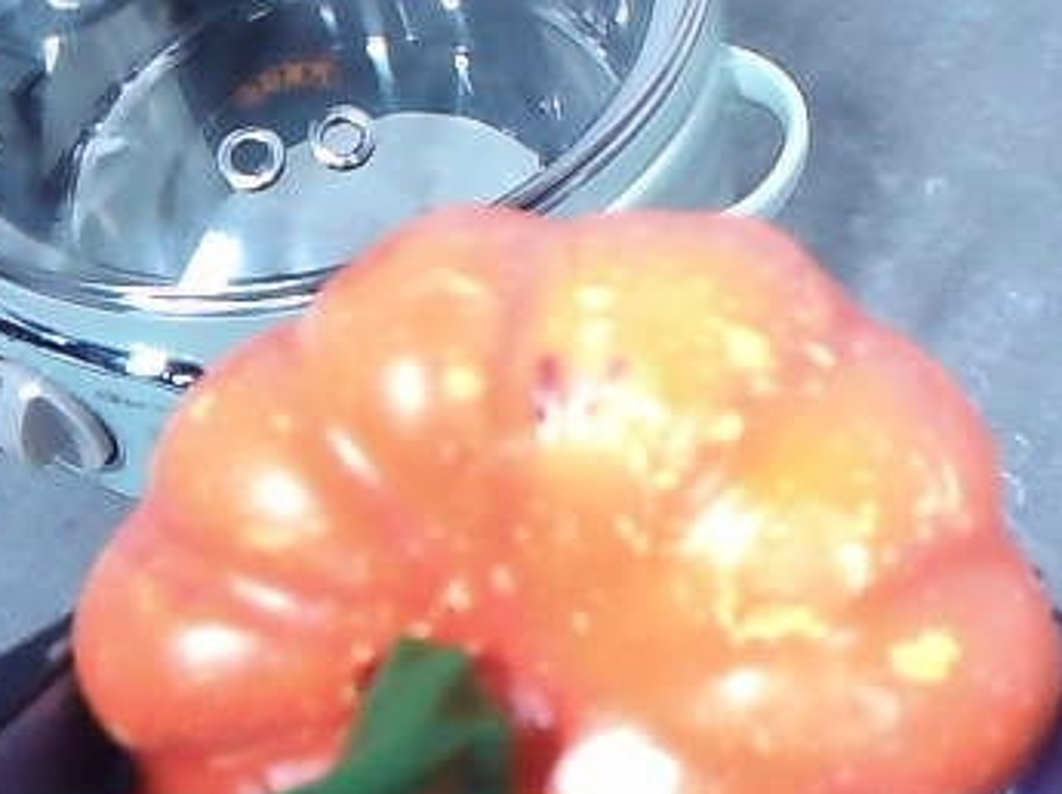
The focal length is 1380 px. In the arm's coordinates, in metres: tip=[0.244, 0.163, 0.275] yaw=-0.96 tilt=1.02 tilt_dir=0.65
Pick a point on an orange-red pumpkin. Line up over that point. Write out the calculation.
Orange-red pumpkin: at (580, 647)
Going straight down, the gripper lands at: (571, 629)
Offset right in the image ≈ 0.002 m
Offset up in the image ≈ -0.017 m
Image right, in the arm's axes = (cos(yaw), sin(yaw)) = (cos(-0.96), sin(-0.96)) = (0.574, -0.819)
Image up, in the arm's axes = (-sin(yaw), cos(yaw)) = (0.819, 0.574)
Move = offset right × image right + offset up × image up = 0.002 × (0.574, -0.819) + (-0.017) × (0.819, 0.574) = (-0.013, -0.011) m
Goal = tip + move = (0.244, 0.163) + (-0.013, -0.011) = (0.231, 0.152) m
Length of the move = √((-0.013)² + (-0.011)²) = 0.017 m
Lined up to begin with (within 0.02 m)? 0.017 < 0.02, so yes
